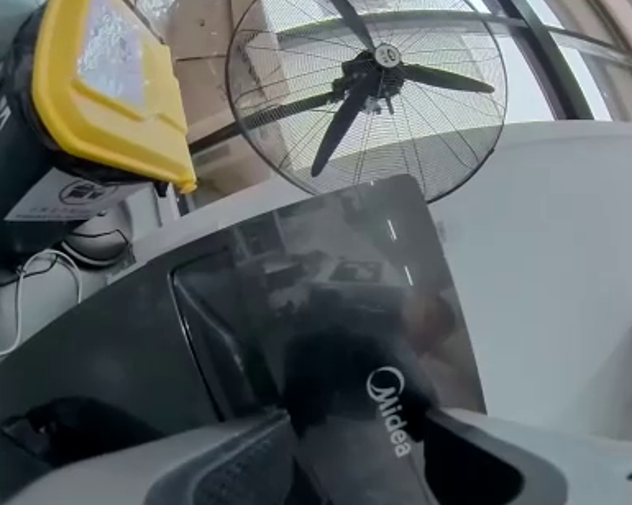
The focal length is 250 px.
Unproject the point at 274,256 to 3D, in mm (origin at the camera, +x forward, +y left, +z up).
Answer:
(91, 15, -1)

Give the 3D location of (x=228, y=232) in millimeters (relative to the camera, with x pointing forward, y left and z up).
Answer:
(95, 33, 8)

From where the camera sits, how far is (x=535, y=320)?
797mm

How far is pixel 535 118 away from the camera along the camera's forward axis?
1.20m

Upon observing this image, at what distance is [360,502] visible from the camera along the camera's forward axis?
0.238 ft

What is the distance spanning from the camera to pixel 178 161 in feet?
1.70

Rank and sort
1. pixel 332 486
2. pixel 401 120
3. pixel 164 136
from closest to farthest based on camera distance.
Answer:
pixel 332 486 → pixel 164 136 → pixel 401 120

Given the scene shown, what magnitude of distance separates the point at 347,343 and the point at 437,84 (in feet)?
2.62

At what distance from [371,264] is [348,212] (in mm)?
22

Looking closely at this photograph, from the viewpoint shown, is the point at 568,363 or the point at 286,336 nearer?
the point at 286,336

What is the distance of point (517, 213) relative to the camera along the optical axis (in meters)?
0.85

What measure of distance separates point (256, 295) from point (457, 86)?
2.697ft

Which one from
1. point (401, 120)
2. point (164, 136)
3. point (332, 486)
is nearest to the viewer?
point (332, 486)

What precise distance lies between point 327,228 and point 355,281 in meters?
0.02

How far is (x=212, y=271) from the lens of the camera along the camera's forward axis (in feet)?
0.30

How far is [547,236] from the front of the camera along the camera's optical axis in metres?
0.83

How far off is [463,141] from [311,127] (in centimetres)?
45.4

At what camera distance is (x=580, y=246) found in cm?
80.1

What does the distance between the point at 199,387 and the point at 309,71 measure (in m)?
0.85

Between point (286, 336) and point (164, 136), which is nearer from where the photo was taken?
point (286, 336)

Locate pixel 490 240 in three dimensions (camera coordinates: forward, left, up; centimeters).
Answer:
(85.5, -69.2, 7.3)

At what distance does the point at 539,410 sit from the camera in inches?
29.23

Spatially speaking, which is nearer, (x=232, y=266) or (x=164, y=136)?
(x=232, y=266)
